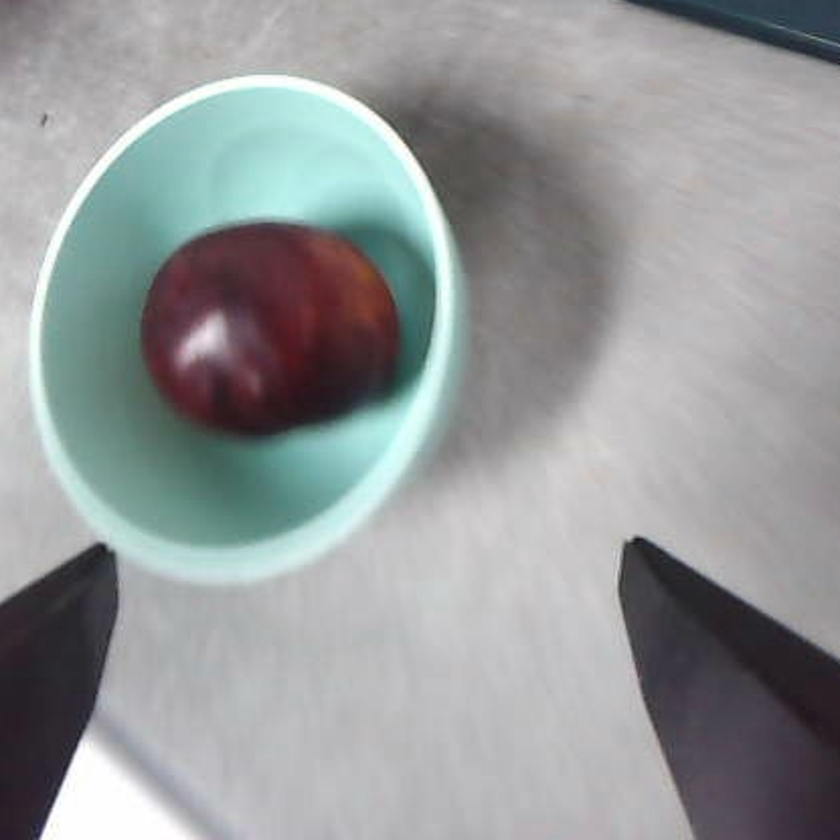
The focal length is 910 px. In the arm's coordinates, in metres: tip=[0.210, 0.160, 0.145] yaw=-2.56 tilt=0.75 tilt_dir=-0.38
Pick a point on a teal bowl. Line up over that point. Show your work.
Teal bowl: pixel (205, 507)
Going straight down, the gripper lands at: (595, 569)
Offset right in the image ≈ -0.095 m
Offset up in the image ≈ 0.014 m
Image right, in the arm's axes = (cos(yaw), sin(yaw)) = (cos(-2.56), sin(-2.56)) = (-0.836, -0.549)
Image up, in the arm's axes = (-sin(yaw), cos(yaw)) = (0.549, -0.836)
Move = offset right × image right + offset up × image up = -0.095 × (-0.836, -0.549) + 0.014 × (0.549, -0.836) = (0.087, 0.040) m
New position = tip + move = (0.210, 0.160) + (0.087, 0.040) = (0.297, 0.200) m
Distance to move = √(0.087² + 0.040²) = 0.096 m
Lined up already (within 0.02 m)? 0.096 ≥ 0.02, so no
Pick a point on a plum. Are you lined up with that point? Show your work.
Plum: pixel (268, 322)
Going straight down, the gripper lands at: (595, 569)
Offset right in the image ≈ -0.057 m
Offset up in the image ≈ 0.055 m
Image right, in the arm's axes = (cos(yaw), sin(yaw)) = (cos(-2.56), sin(-2.56)) = (-0.836, -0.549)
Image up, in the arm's axes = (-sin(yaw), cos(yaw)) = (0.549, -0.836)
Move = offset right × image right + offset up × image up = -0.057 × (-0.836, -0.549) + 0.055 × (0.549, -0.836) = (0.078, -0.015) m
New position = tip + move = (0.210, 0.160) + (0.078, -0.015) = (0.288, 0.145) m
Distance to move = √(0.078² + (-0.015)²) = 0.079 m
Lined up (within 0.02 m)? 0.079 ≥ 0.02, so no
